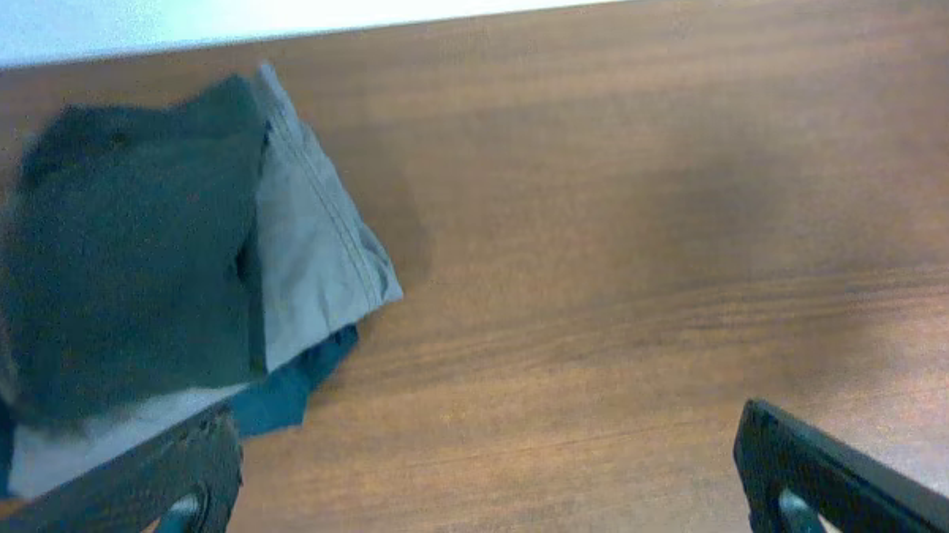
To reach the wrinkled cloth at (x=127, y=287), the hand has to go left.
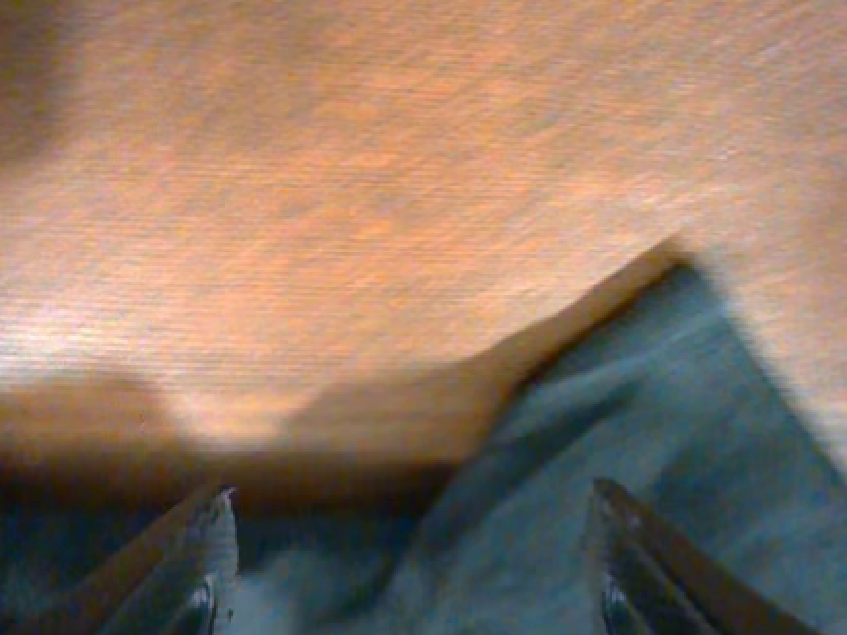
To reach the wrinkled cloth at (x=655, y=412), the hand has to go right.
